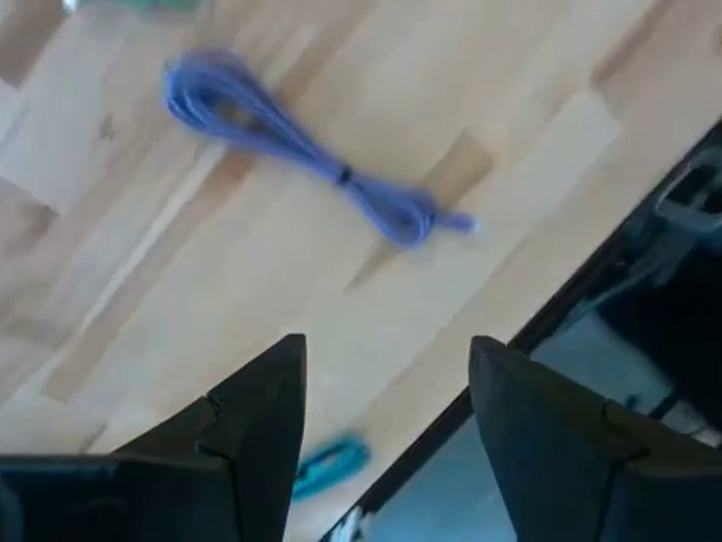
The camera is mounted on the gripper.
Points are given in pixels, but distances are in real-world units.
the point at (x=545, y=199) → the point at (x=561, y=112) length	0.052 meters
the point at (x=318, y=380) → the point at (x=704, y=247) length	0.250 meters
the point at (x=497, y=416) → the point at (x=319, y=63) length	0.209 meters
closest to lens, the point at (x=704, y=247) or the point at (x=497, y=416)	the point at (x=497, y=416)
farther object (the point at (x=319, y=63) | the point at (x=545, y=199))	the point at (x=545, y=199)
the point at (x=318, y=380) distance from lens	0.315 meters
measured depth of the point at (x=561, y=112)	0.292 meters
